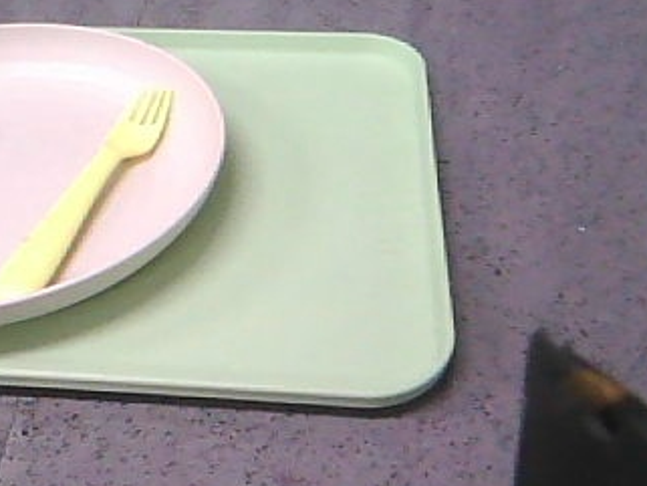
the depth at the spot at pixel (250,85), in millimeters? 539 mm
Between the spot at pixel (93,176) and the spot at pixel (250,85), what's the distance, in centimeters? 11.7 cm
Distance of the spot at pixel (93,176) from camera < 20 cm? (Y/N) N
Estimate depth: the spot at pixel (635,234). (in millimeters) 454 mm
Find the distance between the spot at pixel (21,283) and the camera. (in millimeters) 407 mm
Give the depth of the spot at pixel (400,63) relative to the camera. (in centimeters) 55.1 cm
